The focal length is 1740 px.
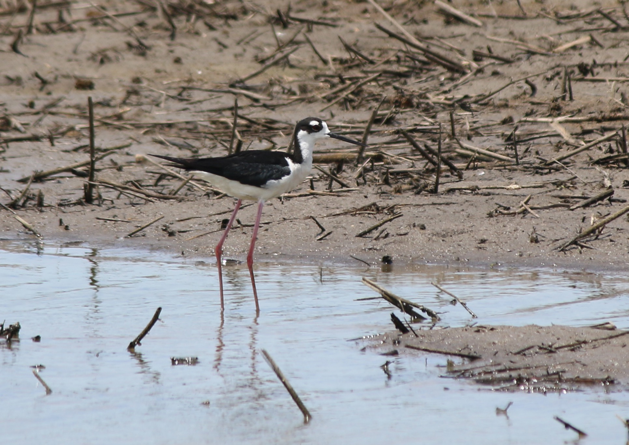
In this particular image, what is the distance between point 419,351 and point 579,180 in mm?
6526

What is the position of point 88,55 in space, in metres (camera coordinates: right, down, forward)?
(-3.09, -2.30, 23.92)

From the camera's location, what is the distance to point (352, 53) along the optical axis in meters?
22.6

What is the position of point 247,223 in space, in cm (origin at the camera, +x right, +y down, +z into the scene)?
(-59, 1, 1523)

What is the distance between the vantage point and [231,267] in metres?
14.2

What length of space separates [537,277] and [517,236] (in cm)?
137

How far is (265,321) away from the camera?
10.9 metres

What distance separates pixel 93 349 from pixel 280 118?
10.8 meters

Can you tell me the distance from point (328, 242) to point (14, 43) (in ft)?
35.1

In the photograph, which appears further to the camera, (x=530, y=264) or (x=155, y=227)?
(x=155, y=227)

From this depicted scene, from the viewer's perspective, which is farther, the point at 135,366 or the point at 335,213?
the point at 335,213

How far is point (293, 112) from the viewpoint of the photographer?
20.6 m

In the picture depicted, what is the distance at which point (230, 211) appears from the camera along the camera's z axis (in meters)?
15.6

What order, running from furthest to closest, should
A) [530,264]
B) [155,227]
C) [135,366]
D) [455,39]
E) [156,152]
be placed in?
[455,39] > [156,152] > [155,227] > [530,264] > [135,366]

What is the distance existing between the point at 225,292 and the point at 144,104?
950 centimetres

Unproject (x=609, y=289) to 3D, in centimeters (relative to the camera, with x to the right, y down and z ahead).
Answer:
(193, 44, 1139)

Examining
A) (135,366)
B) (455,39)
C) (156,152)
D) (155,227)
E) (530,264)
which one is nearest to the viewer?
(135,366)

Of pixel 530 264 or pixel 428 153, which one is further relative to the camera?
pixel 428 153

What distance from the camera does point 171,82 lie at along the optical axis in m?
22.7

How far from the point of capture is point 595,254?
12914 mm

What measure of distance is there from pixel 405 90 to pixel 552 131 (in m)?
3.24

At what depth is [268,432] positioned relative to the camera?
7.33m

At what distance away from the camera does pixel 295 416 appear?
7648 mm
